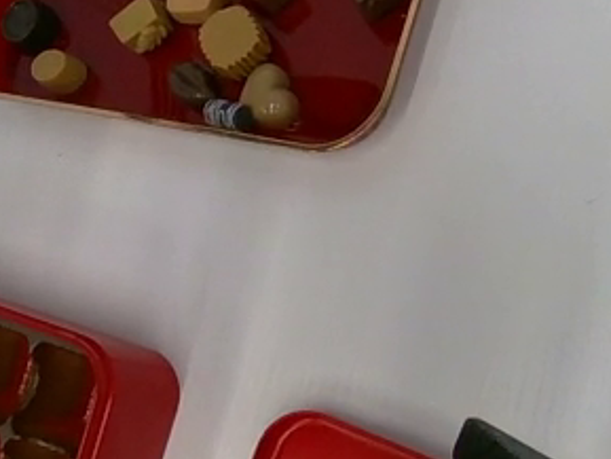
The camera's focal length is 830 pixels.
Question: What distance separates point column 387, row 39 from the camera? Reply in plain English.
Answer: From the lens, point column 387, row 39 is about 364 mm away.

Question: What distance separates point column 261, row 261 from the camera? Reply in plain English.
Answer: From the lens, point column 261, row 261 is about 365 mm away.

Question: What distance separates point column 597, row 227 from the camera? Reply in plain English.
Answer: From the lens, point column 597, row 227 is about 317 mm away.

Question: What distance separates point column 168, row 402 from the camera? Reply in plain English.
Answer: From the lens, point column 168, row 402 is about 356 mm away.

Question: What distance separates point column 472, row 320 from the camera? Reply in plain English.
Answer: From the lens, point column 472, row 320 is about 325 mm away.

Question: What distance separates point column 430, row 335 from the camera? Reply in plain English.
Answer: From the lens, point column 430, row 335 is about 330 mm away.

